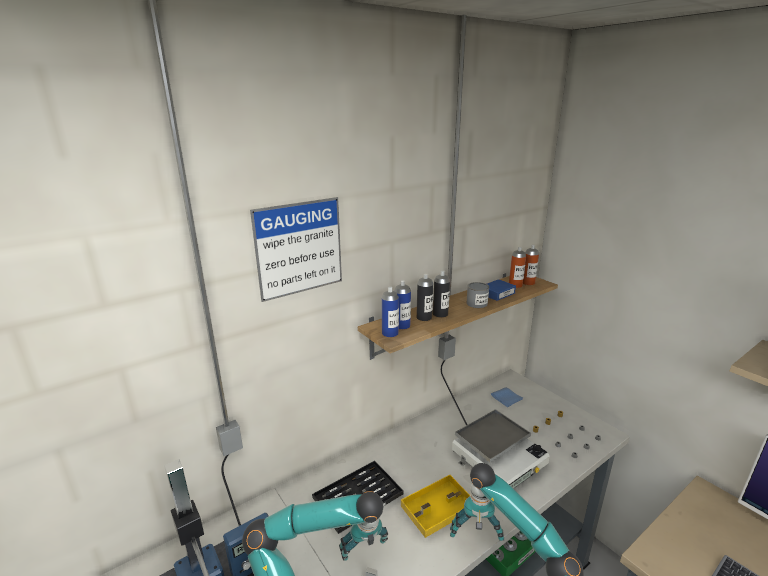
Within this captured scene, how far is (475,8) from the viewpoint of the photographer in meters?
1.514

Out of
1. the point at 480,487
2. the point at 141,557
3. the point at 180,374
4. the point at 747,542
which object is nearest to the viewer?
the point at 480,487

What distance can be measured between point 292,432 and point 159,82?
1.289 metres

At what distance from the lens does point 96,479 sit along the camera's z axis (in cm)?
138.9

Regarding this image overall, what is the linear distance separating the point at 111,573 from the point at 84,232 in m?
1.146

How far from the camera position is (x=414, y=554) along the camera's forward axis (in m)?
1.553

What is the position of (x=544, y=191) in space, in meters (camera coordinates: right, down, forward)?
(0.808, -0.486, 2.272)

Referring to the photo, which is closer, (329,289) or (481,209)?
(329,289)

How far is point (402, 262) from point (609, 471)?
1450 mm

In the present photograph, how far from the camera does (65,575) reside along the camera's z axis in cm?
142.7

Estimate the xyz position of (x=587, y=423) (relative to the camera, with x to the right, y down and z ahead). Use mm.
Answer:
(977, 650, 2167)

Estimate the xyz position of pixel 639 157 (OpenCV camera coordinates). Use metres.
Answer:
(1.082, -0.553, 1.912)

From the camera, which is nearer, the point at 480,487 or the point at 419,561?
the point at 480,487

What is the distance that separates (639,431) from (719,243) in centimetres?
98.8

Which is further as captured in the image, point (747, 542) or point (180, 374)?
point (747, 542)

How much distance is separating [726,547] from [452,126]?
1912 millimetres

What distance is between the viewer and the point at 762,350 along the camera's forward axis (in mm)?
1637

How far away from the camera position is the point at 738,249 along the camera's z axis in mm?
1705

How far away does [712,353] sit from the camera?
6.108ft

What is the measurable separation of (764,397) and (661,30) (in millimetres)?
1473

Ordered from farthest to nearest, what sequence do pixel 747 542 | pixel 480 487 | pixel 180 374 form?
pixel 747 542 > pixel 180 374 > pixel 480 487

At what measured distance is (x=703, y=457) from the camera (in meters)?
1.989

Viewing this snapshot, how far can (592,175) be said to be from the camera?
2097 mm
